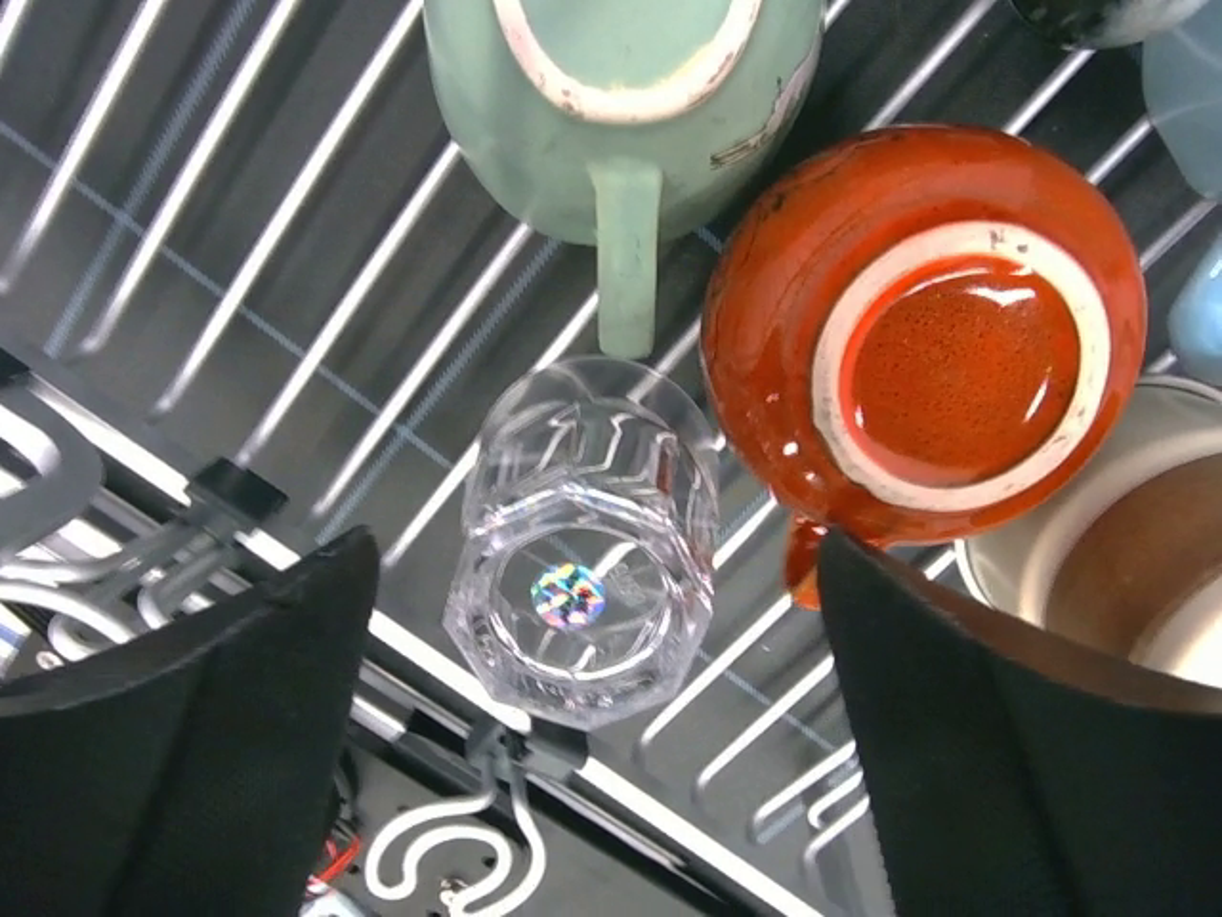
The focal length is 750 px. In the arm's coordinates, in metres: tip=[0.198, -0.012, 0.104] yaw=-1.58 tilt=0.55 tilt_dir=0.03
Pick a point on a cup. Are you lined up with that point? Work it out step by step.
Cup: pixel (579, 610)
Where the gripper would land: (596, 554)
Error right in the picture ≈ -0.003 m
Error up in the picture ≈ -0.004 m
Picture right, in the arm's axes = (cos(yaw), sin(yaw)) = (cos(-1.58), sin(-1.58)) = (-0.009, -1.000)
Picture up, in the arm's axes = (-sin(yaw), cos(yaw)) = (1.000, -0.009)
Move = error right · picture right + error up · picture up = -0.003 · (-0.009, -1.000) + (-0.004) · (1.000, -0.009) = (-0.004, 0.003) m
Target = tip + move = (0.198, -0.012) + (-0.004, 0.003) = (0.194, -0.009) m
Length of the move = √((-0.004)² + 0.003²) = 0.005 m
Lined up (within 0.02 m)? 0.005 < 0.02, so yes
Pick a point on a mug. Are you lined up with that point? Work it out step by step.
Mug: pixel (923, 335)
Where the gripper would land: (596, 554)
Error right in the picture ≈ 0.056 m
Error up in the picture ≈ 0.046 m
Picture right, in the arm's axes = (cos(yaw), sin(yaw)) = (cos(-1.58), sin(-1.58)) = (-0.009, -1.000)
Picture up, in the arm's axes = (-sin(yaw), cos(yaw)) = (1.000, -0.009)
Move = error right · picture right + error up · picture up = 0.056 · (-0.009, -1.000) + 0.046 · (1.000, -0.009) = (0.045, -0.056) m
Target = tip + move = (0.198, -0.012) + (0.045, -0.056) = (0.243, -0.068) m
Length of the move = √(0.045² + (-0.056)²) = 0.072 m
Lined up (within 0.02 m)? 0.072 ≥ 0.02, so no
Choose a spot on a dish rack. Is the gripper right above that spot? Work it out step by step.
Dish rack: pixel (264, 272)
Where the gripper would land: (596, 554)
Error right in the picture ≈ -0.104 m
Error up in the picture ≈ 0.046 m
Picture right, in the arm's axes = (cos(yaw), sin(yaw)) = (cos(-1.58), sin(-1.58)) = (-0.009, -1.000)
Picture up, in the arm's axes = (-sin(yaw), cos(yaw)) = (1.000, -0.009)
Move = error right · picture right + error up · picture up = -0.104 · (-0.009, -1.000) + 0.046 · (1.000, -0.009) = (0.047, 0.104) m
Target = tip + move = (0.198, -0.012) + (0.047, 0.104) = (0.245, 0.092) m
Length of the move = √(0.047² + 0.104²) = 0.114 m
Lined up (within 0.02 m)? 0.114 ≥ 0.02, so no
